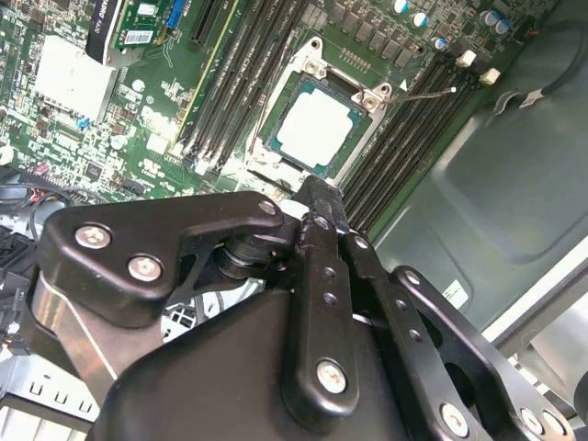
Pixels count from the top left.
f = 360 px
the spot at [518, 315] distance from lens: 15 centimetres
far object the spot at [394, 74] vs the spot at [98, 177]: the spot at [98, 177]
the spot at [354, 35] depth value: 24 centimetres
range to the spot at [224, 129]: 26 centimetres
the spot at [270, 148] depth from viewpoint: 27 centimetres
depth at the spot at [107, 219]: 8 centimetres
